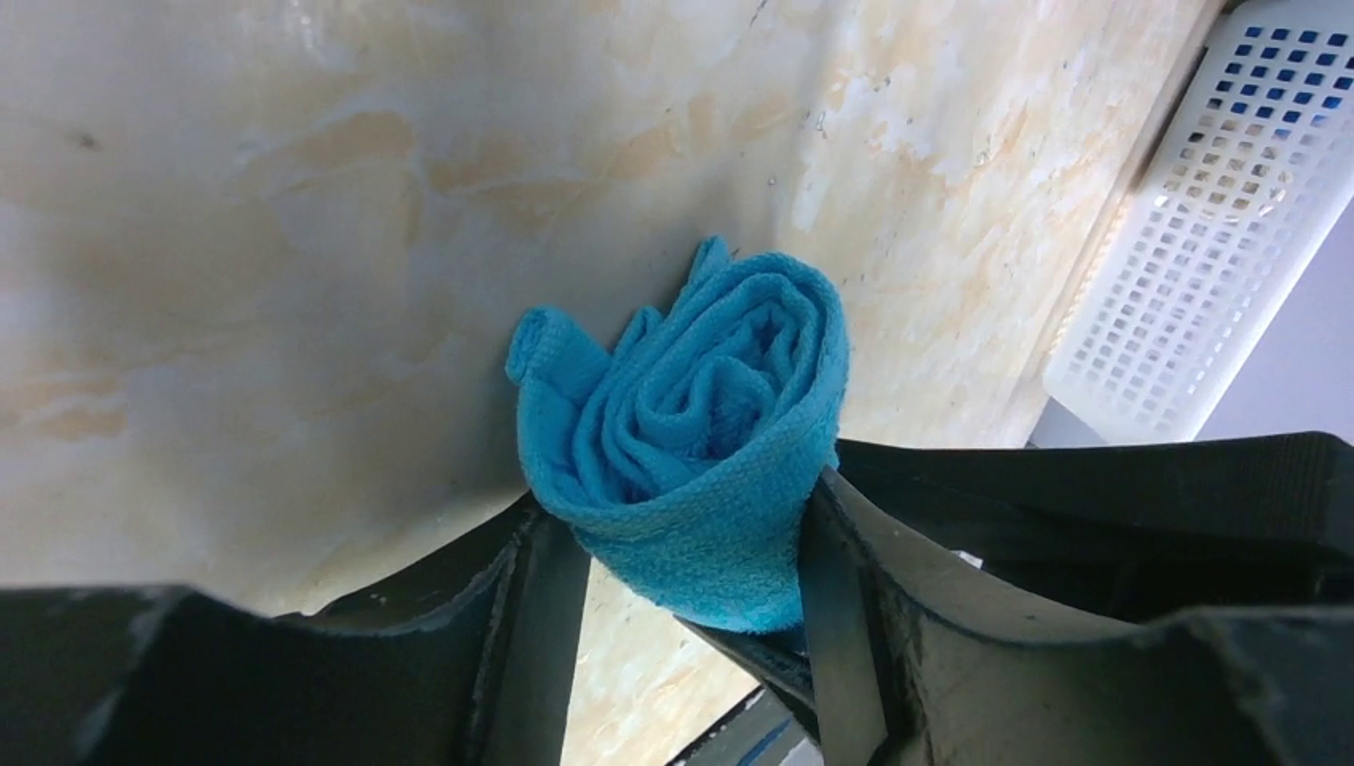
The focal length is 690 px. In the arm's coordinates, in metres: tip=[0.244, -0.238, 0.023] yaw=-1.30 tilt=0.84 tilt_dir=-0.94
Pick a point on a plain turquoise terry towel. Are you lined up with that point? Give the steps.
Plain turquoise terry towel: at (674, 426)
Spot straight below the gripper: (630, 434)
Error right in the image: about -0.012 m, ignoring height (the point only appears right of the landing spot because of the viewpoint)
Error up in the image: about 0.023 m
Image right, in the arm's axes = (cos(yaw), sin(yaw)) = (cos(-1.30), sin(-1.30)) = (0.267, -0.964)
Image up, in the arm's axes = (-sin(yaw), cos(yaw)) = (0.964, 0.267)
Move = error right * image right + error up * image up = -0.012 * (0.267, -0.964) + 0.023 * (0.964, 0.267) = (0.019, 0.018) m
Goal = tip + move = (0.244, -0.238) + (0.019, 0.018) = (0.263, -0.220) m
Distance to move = sqrt(0.019^2 + 0.018^2) = 0.026 m
Lined up (within 0.02 m)? 0.026 >= 0.02, so no
